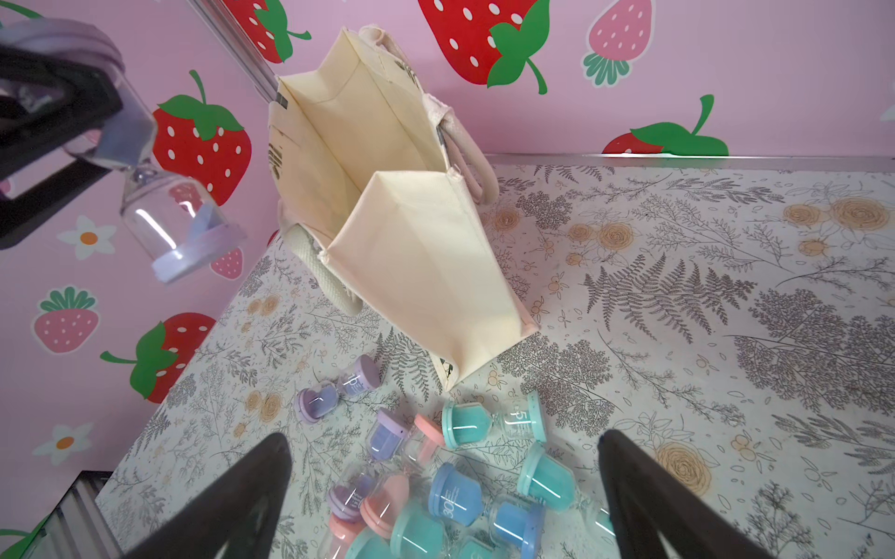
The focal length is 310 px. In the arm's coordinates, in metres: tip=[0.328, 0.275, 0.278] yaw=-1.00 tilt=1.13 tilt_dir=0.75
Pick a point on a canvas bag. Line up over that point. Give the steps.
Canvas bag: pixel (374, 191)
Spot straight below the gripper: (537, 498)
Offset right in the image ≈ -0.055 m
Offset up in the image ≈ 0.148 m
Image right, in the arm's axes = (cos(yaw), sin(yaw)) = (cos(-1.00), sin(-1.00)) = (0.540, -0.841)
Image up, in the arm's axes = (-sin(yaw), cos(yaw)) = (0.841, 0.540)
Move = offset right × image right + offset up × image up = -0.055 × (0.540, -0.841) + 0.148 × (0.841, 0.540) = (0.095, 0.126) m
Goal = tip + move = (0.328, 0.275) + (0.095, 0.126) = (0.423, 0.401) m
Distance to move = √(0.095² + 0.126²) = 0.158 m
Lined up already (within 0.02 m)? 0.158 ≥ 0.02, so no
